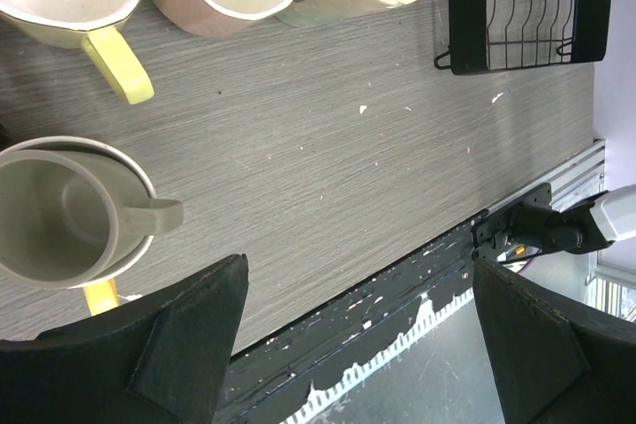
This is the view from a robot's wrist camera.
Say whether the cream mug at [75, 211] is less than 100 mm from the pincer tips. True or false?
Answer: false
